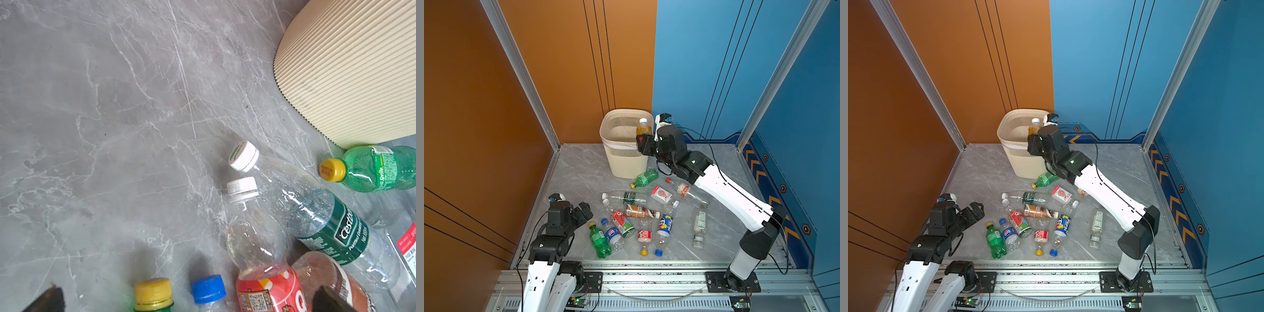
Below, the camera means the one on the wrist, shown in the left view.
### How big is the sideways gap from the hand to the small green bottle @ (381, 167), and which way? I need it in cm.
right 26.2 cm

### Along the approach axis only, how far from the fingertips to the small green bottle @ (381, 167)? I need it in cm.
approximately 24.0 cm

